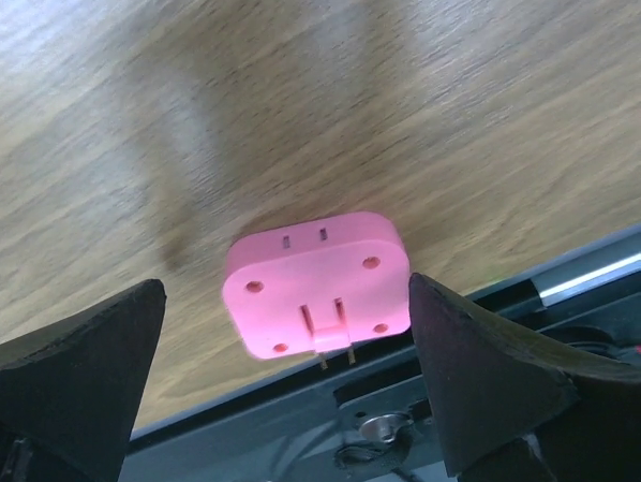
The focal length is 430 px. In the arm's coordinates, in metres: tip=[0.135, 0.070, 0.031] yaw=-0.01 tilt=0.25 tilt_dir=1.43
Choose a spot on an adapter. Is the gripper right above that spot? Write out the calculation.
Adapter: at (314, 282)
Going straight down, the gripper lands at: (285, 287)
Error right in the picture ~ 0.010 m
Error up in the picture ~ 0.006 m
Picture right, in the arm's axes = (cos(yaw), sin(yaw)) = (cos(-0.01), sin(-0.01)) = (1.000, -0.010)
Picture up, in the arm's axes = (-sin(yaw), cos(yaw)) = (0.010, 1.000)
Move = error right * picture right + error up * picture up = 0.010 * (1.000, -0.010) + 0.006 * (0.010, 1.000) = (0.010, 0.006) m
Target = tip + move = (0.135, 0.070) + (0.010, 0.006) = (0.145, 0.076) m
Distance to move = sqrt(0.010**2 + 0.006**2) = 0.012 m
Lined up (within 0.02 m)? 0.012 < 0.02, so yes
